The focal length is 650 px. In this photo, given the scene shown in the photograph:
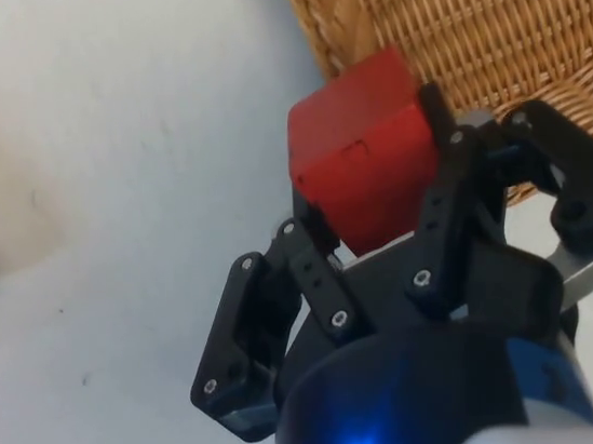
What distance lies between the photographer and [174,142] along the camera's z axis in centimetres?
39.7

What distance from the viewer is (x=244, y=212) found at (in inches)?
16.97

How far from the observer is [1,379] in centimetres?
51.4

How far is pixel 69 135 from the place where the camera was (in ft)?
1.28

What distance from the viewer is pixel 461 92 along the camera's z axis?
1.217 feet

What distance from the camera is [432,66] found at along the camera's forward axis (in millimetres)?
361

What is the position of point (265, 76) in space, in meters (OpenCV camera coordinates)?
(-0.018, -0.082, 0.375)

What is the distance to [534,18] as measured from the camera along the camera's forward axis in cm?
34.9

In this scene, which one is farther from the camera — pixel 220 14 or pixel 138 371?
pixel 138 371

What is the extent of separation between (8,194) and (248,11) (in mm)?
190

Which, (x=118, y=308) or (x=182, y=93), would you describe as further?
(x=118, y=308)

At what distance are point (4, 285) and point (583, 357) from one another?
447mm

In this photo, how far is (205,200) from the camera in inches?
16.67

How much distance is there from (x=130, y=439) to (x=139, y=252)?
0.21 metres

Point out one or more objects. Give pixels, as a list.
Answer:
- cube (362, 162)

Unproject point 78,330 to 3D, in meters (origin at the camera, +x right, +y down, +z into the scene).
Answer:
(-0.161, 0.080, 0.486)

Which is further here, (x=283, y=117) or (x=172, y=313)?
(x=172, y=313)

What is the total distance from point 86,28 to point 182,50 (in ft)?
0.16
